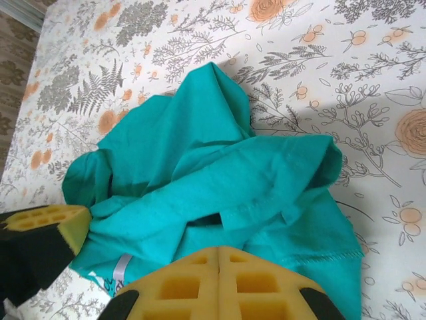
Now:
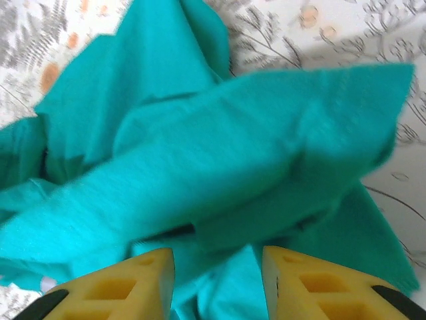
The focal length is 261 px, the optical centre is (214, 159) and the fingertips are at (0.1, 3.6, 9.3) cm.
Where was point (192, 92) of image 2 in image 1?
[225, 140]
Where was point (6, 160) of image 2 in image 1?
[78, 183]
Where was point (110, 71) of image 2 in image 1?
[169, 124]
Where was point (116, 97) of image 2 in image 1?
[172, 140]
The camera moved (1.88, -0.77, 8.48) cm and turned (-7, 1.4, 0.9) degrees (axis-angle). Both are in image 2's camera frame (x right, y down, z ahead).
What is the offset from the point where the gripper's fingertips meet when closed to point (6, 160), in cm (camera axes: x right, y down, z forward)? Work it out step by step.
Match in image 1: (78, 183)
Lens distortion: small
With the camera's turn undone = (78, 183) rotated by (7, -1.4, -0.9) degrees = (71, 153)
Disparity in x = 71 − 6 = 65 px
Pixels from centre = 71 − 214 = -143 px
Depth = (focal length × move right − pixels from centre × move ahead) ÷ disparity = (261 × 1.88 − (-143) × 8.48) ÷ 65 = (490.68 − (-1212.64)) ÷ 65 = 1703.32 ÷ 65 = 26.2 cm
Right of the camera ≈ -21.3 cm
Down from the camera ≈ 0.1 cm
From the fingertips = (right, down, depth) − fingertips = (-21.3, 0.1, 26.2) − (0.1, 3.6, 9.3) = (-21.4, -3.5, 16.9) cm
Is that point where the fingertips would close? no
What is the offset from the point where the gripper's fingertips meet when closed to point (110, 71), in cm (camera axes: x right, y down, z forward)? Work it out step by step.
Match in image 1: (169, 124)
Lens distortion: small
With the camera's turn undone = (169, 124) rotated by (7, -1.4, -0.9) degrees = (160, 91)
Disparity in x = 160 − 110 = 50 px
Pixels from centre = 160 − 214 = -54 px
Depth = (focal length × move right − pixels from centre × move ahead) ÷ disparity = (261 × 1.88 − (-54) × 8.48) ÷ 50 = (490.68 − (-457.92)) ÷ 50 = 948.6 ÷ 50 = 19.0 cm
Right of the camera ≈ -7.7 cm
Down from the camera ≈ -6.5 cm
From the fingertips = (right, down, depth) − fingertips = (-7.7, -6.5, 19.0) − (0.1, 3.6, 9.3) = (-7.8, -10.1, 9.7) cm
Is that point where the fingertips would close? no
